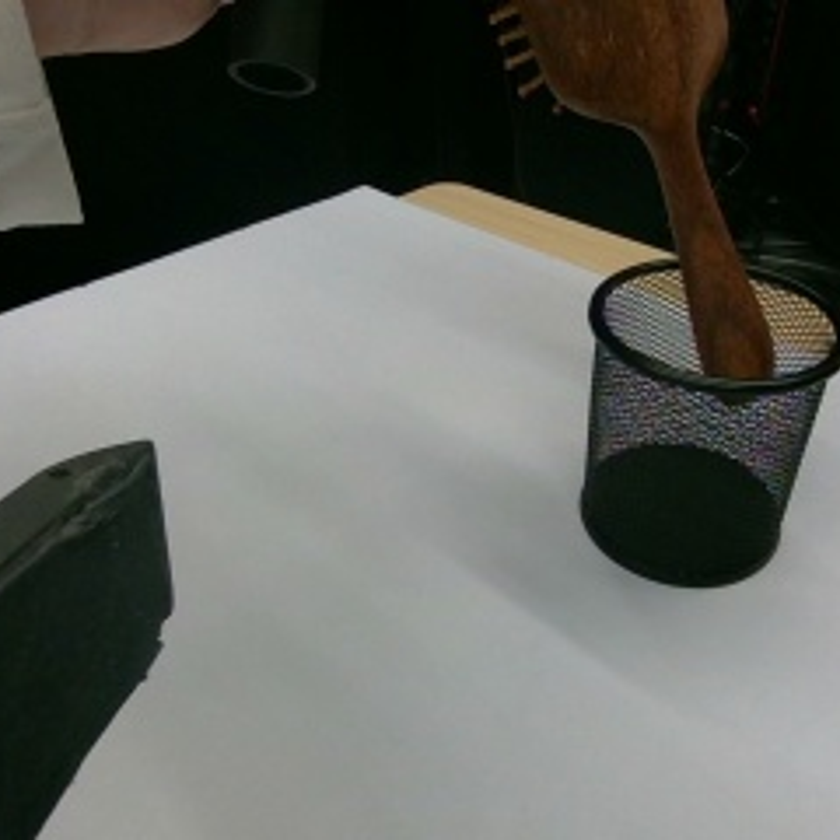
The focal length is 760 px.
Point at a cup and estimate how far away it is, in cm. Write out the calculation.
Location: (698, 439)
Endpoints: (594, 381), (800, 459)
Span in pixels = sqrt((800 - 594)^2 + (459 - 381)^2) = 220 px
True span ≈ 7.6 cm
Distance from the camera = focal length * true span / span in pixels = 760 * 7.6 / 220 = 26.3 cm
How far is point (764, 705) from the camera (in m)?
0.252
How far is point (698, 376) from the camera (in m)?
0.237
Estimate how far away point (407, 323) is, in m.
0.457
